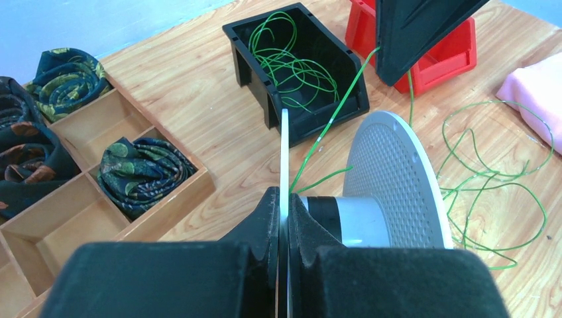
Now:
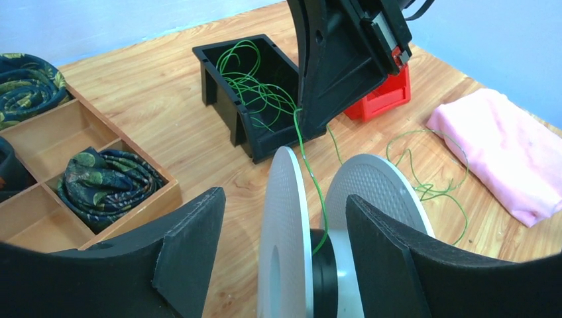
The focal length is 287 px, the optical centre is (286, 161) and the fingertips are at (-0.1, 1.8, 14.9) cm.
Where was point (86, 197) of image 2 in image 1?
[119, 187]
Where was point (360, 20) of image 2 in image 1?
out of view
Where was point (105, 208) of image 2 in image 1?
[138, 197]
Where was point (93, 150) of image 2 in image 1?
[126, 140]
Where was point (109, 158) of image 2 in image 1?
[141, 147]
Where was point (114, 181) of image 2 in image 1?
[146, 170]
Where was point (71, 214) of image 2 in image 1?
[111, 202]
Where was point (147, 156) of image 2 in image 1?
[178, 144]
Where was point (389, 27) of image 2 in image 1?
out of view
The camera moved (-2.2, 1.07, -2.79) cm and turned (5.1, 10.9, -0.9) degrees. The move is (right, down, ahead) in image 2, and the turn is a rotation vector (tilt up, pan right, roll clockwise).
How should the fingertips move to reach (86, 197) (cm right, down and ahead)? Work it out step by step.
In image 1: (119, 187)
Lens distortion: small
Corrected for the turn = (119, 187) rotated by (-5.1, -10.9, 0.9) degrees = (32, 215)
Disparity in x = 32 - 86 = -54 px
Pixels from centre = 32 - 286 = -254 px
Depth = (focal length * move right - pixels from centre * move ahead) / disparity = (287 * (-2.2) - (-254) * (-2.79)) / (-54) = (-631.4 - 708.66) / (-54) = -1340.06 / (-54) = 24.8 cm
Right of the camera: about -17.5 cm
Down from the camera: about 3.1 cm
Offset = (right, down, depth) - fingertips = (-17.5, 3.1, 24.8) - (-0.1, 1.8, 14.9) = (-17.4, 1.3, 9.9) cm
Between the fingers? no
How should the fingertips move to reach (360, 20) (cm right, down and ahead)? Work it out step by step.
In image 1: out of view, so can't triangulate
Estimated depth: about 19.1 cm
Right of the camera = (x - centre x) * depth / focal length = (360 - 286) * 19.1 / 287 = 4.9 cm
Down from the camera = (y - centre y) * depth / focal length = (20 - 161) * 19.1 / 287 = -9.4 cm
Offset = (right, down, depth) - fingertips = (4.9, -9.4, 19.1) - (-0.1, 1.8, 14.9) = (5.0, -11.2, 4.2) cm
Between the fingers? no
